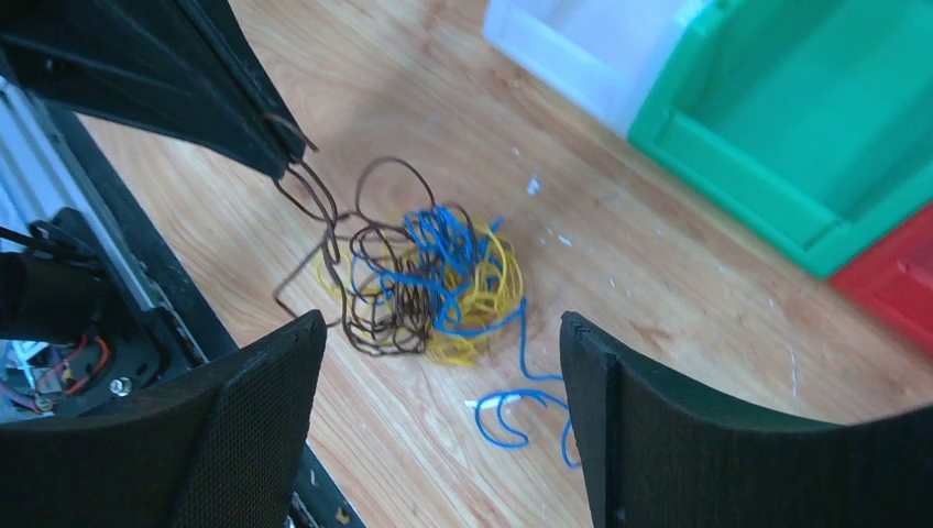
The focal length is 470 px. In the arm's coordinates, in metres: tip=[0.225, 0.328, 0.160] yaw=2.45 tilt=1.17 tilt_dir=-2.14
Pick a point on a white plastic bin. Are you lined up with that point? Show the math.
White plastic bin: pixel (552, 44)
Spot straight below the gripper: (521, 360)
Error right in the image ≈ 0.034 m
Error up in the image ≈ 0.177 m
Image right, in the arm's axes = (cos(yaw), sin(yaw)) = (cos(2.45), sin(2.45)) = (-0.770, 0.638)
Image up, in the arm's axes = (-sin(yaw), cos(yaw)) = (-0.638, -0.770)
Move = error right × image right + error up × image up = 0.034 × (-0.770, 0.638) + 0.177 × (-0.638, -0.770) = (-0.139, -0.115) m
New position = tip + move = (0.225, 0.328) + (-0.139, -0.115) = (0.086, 0.213) m
Length of the move = √((-0.139)² + (-0.115)²) = 0.180 m
Lined up (within 0.02 m)? 0.180 ≥ 0.02, so no
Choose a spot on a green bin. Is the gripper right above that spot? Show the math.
Green bin: pixel (786, 118)
Spot straight below the gripper: (521, 360)
Error right in the image ≈ 0.160 m
Error up in the image ≈ 0.133 m
Image right, in the arm's axes = (cos(yaw), sin(yaw)) = (cos(2.45), sin(2.45)) = (-0.770, 0.638)
Image up, in the arm's axes = (-sin(yaw), cos(yaw)) = (-0.638, -0.770)
Move = error right × image right + error up × image up = 0.160 × (-0.770, 0.638) + 0.133 × (-0.638, -0.770) = (-0.208, 0.000) m
New position = tip + move = (0.225, 0.328) + (-0.208, 0.000) = (0.017, 0.328) m
Length of the move = √((-0.208)² + 0.000²) = 0.208 m
Lined up (within 0.02 m)? 0.208 ≥ 0.02, so no
